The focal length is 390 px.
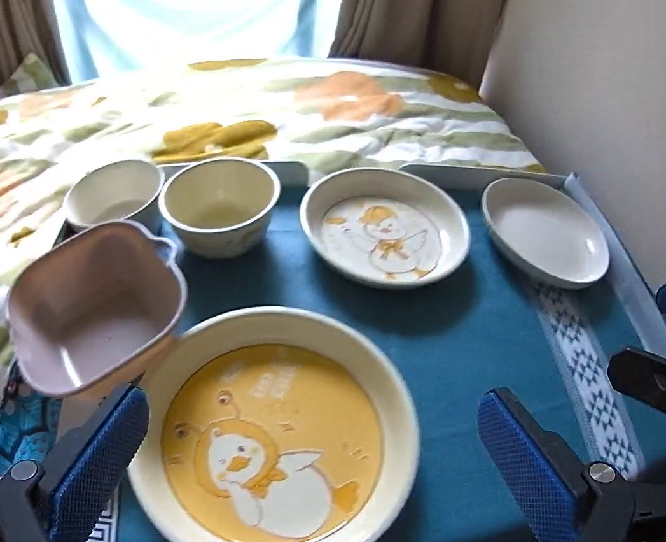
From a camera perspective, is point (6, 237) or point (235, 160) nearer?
point (235, 160)

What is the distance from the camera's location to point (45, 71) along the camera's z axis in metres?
1.08

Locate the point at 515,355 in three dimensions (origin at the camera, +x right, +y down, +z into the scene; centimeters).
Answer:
(17.1, 7.8, 33.2)

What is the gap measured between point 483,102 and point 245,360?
115.9cm

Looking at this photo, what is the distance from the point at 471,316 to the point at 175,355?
10.42 inches

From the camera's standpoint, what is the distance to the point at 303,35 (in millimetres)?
1323

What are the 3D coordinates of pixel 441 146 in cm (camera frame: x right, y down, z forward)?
(26.8, -30.5, 90.6)

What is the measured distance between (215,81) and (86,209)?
79.9cm

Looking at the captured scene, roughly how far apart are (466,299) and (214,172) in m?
0.29

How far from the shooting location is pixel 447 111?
1006 mm

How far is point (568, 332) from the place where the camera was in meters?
0.35

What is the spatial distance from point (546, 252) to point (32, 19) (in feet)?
5.73

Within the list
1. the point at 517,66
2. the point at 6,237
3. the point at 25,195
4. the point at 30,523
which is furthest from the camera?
the point at 517,66

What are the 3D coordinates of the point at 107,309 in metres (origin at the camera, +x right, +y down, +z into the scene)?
(-0.206, 0.034, 0.316)

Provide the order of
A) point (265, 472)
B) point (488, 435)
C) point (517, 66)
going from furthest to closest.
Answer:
point (517, 66) → point (265, 472) → point (488, 435)

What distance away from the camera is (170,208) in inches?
13.56

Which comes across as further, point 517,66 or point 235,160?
point 517,66

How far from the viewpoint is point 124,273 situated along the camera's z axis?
0.32 metres

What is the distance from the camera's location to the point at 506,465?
8.8 centimetres

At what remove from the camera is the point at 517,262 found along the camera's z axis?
0.38 m

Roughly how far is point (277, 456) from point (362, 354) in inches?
3.82

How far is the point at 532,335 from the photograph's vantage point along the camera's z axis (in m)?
0.35

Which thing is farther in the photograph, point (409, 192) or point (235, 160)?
point (409, 192)
